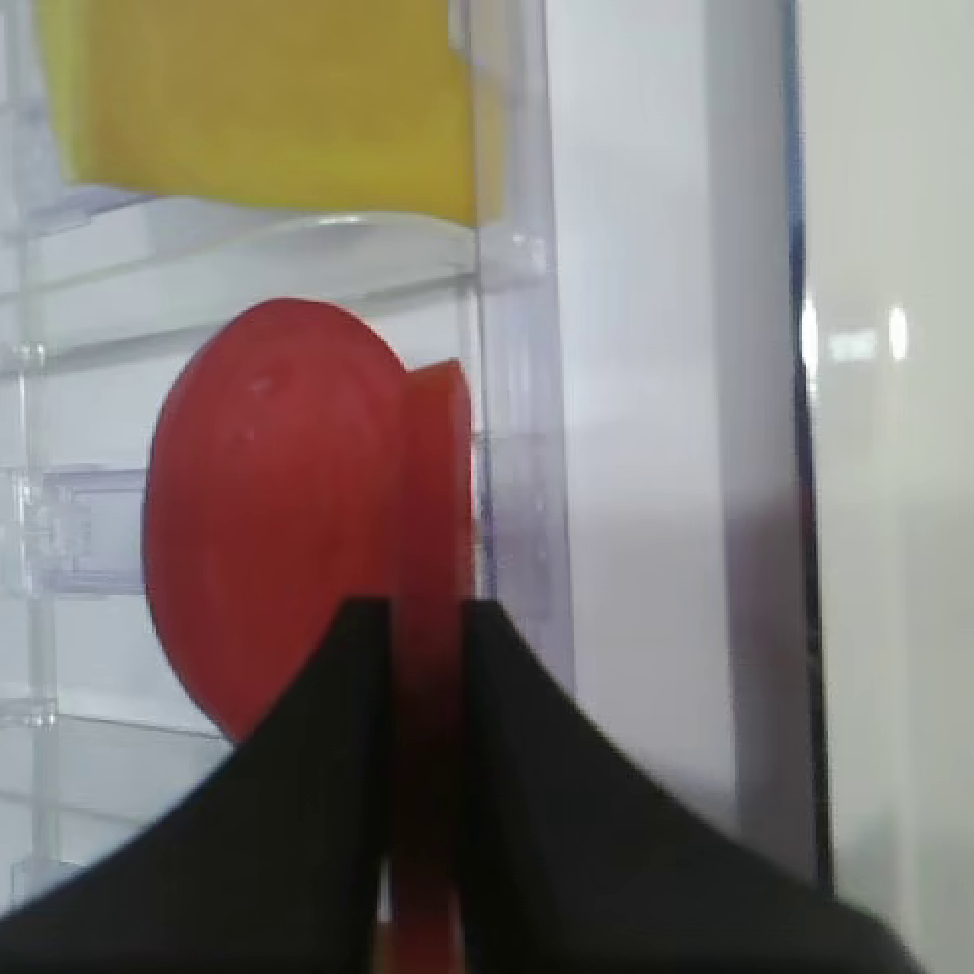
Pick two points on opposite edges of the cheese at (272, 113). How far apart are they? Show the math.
True size ≈ 8.5 cm
Edges: (47, 113), (498, 113)
Apparent size = 498 − 47 = 451 px
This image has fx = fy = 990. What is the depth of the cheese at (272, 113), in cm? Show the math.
Depth = focal length × true size ÷ apparent size = 990 × 8.5 ÷ 451 = 18.7 cm
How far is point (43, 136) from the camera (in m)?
0.30
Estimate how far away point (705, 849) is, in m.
0.07
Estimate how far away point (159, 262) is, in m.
0.28
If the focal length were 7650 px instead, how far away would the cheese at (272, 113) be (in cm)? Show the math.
Depth = focal length × true size ÷ apparent size = 7650 × 8.5 ÷ 451 = 144.2 cm
